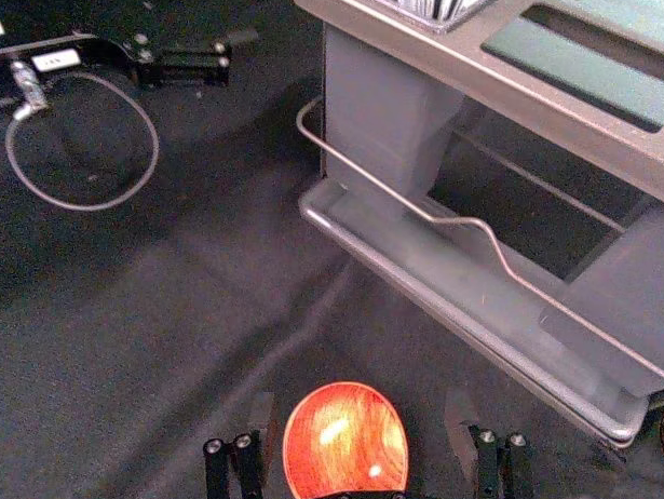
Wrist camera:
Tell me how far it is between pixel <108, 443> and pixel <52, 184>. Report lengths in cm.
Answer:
I'd say 19.5 cm.
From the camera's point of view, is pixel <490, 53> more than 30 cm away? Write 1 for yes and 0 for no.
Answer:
0
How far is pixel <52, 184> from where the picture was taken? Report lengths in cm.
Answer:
Maybe 31.2 cm.
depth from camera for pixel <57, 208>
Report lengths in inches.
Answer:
About 11.8 in from the camera.
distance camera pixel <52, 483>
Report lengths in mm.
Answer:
218 mm, roughly.
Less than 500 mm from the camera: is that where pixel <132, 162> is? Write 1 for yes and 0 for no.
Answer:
1
